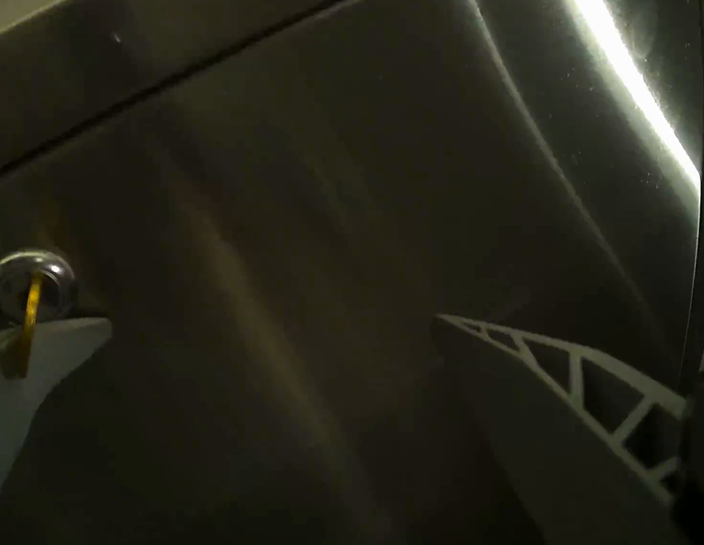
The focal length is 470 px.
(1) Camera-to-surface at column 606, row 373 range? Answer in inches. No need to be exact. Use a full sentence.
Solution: Seen from the camera, the surface at column 606, row 373 lies at a depth of 3 inches.
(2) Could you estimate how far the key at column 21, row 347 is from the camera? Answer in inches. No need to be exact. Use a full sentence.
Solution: Measured from the camera, the key at column 21, row 347 is 3 inches away.
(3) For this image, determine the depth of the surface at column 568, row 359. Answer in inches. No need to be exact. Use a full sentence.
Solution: The scene depth at the surface at column 568, row 359 is 3 inches.
